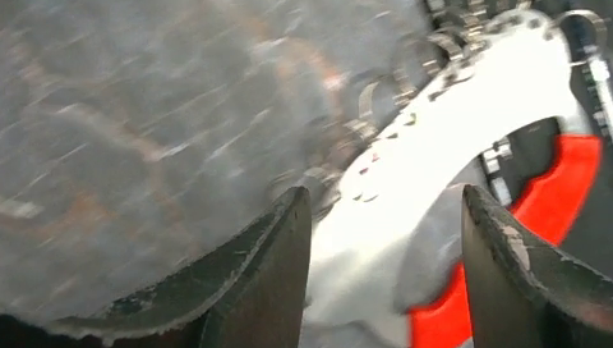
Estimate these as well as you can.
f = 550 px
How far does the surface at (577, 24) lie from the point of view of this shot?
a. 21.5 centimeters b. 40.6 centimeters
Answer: a.
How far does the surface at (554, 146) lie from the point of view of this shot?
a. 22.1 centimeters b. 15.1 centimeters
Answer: a.
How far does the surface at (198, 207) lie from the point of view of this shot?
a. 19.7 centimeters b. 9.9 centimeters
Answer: a.
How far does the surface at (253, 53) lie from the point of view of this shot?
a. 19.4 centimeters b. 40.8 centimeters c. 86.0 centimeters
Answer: a.
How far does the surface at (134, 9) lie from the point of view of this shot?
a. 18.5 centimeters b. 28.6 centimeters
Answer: a.
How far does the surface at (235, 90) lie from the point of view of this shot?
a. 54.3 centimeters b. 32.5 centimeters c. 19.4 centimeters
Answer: c.
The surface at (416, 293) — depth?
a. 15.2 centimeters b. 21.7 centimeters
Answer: b.
